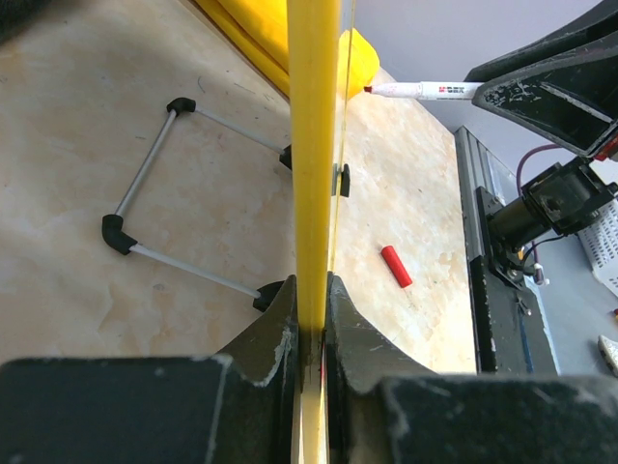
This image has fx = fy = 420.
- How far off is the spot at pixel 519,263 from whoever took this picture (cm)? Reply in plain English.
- As far as I can tell, the spot at pixel 519,263 is 57.2 centimeters from the camera.
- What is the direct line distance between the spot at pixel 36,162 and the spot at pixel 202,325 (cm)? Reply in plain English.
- The distance separating the spot at pixel 36,162 and the spot at pixel 202,325 is roughly 13.3 centimeters.
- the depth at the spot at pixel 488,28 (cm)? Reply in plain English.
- From the viewpoint of this photo, the spot at pixel 488,28 is 72.4 centimeters away.
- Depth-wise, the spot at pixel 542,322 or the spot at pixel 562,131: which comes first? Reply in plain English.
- Of the spot at pixel 562,131 and the spot at pixel 542,322, the one nearer the lens is the spot at pixel 562,131.
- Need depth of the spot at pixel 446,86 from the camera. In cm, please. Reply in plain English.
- Relative to the camera, the spot at pixel 446,86 sits at a depth of 23.6 centimeters.
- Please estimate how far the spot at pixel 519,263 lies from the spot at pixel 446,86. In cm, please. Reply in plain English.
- The 3D distance between the spot at pixel 519,263 and the spot at pixel 446,86 comes to 41.7 centimeters.
